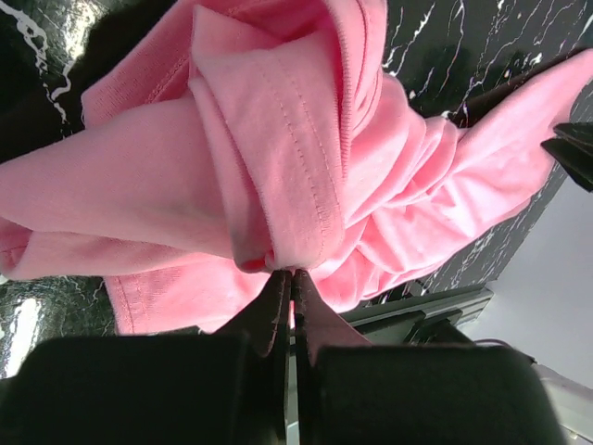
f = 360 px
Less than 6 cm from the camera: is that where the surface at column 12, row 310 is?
No.

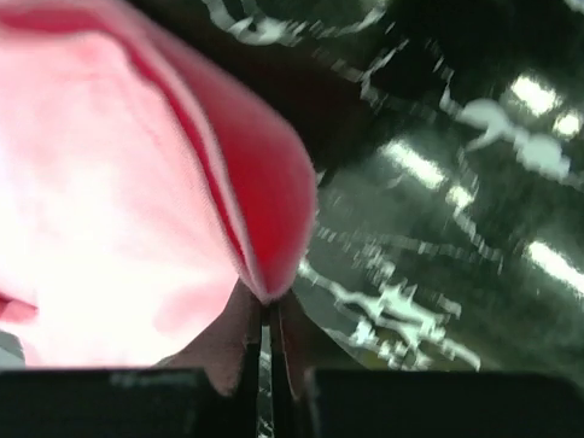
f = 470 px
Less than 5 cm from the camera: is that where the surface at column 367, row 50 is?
No.

